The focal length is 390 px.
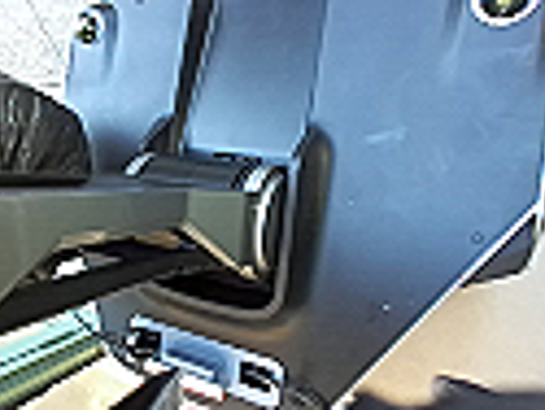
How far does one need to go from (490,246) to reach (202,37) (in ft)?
1.453

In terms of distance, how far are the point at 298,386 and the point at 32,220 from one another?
1.137 ft

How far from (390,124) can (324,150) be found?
0.073 meters

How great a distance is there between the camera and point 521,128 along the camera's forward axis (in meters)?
0.388

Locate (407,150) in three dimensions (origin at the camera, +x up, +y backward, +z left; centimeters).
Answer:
(5.7, -42.1, -14.1)

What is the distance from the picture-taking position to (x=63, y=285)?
0.774ft

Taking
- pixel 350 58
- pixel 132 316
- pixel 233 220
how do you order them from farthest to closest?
pixel 132 316
pixel 350 58
pixel 233 220

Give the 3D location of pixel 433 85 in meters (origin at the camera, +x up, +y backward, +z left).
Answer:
(0.125, -0.417, -0.166)

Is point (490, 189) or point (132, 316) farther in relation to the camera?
point (132, 316)

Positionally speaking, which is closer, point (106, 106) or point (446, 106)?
point (446, 106)

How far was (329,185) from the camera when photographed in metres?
0.437

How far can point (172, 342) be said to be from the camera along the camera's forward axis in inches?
19.74

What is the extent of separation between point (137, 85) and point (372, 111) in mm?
338

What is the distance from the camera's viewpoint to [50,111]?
354 mm

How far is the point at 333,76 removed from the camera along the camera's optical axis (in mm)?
450

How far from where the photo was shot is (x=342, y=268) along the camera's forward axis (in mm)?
427

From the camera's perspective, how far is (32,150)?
345 mm

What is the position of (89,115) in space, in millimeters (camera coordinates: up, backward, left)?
(135, -580, 276)

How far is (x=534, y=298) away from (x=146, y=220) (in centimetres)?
59.4

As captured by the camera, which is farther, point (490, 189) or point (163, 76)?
point (163, 76)

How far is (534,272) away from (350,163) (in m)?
0.374

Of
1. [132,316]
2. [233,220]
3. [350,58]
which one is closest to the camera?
[233,220]

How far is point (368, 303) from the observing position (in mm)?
418
